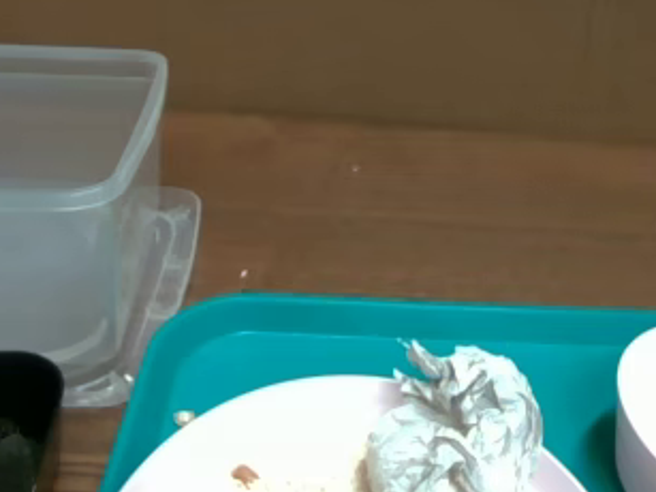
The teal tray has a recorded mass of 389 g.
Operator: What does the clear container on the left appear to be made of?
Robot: The container appears to be made of translucent plastic.
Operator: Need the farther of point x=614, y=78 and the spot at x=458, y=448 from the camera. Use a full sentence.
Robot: Seen from the camera, of point x=614, y=78 and the spot at x=458, y=448 the further one is point x=614, y=78.
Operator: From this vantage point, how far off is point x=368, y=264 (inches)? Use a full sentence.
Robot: Point x=368, y=264 appears at a camera distance of 17.0 inches.
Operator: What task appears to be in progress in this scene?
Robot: Clearing up after a meal
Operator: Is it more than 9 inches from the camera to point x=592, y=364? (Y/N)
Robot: Y
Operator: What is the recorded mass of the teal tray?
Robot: 389 g
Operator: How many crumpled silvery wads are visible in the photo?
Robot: One
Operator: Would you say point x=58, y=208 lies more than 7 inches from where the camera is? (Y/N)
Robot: Y
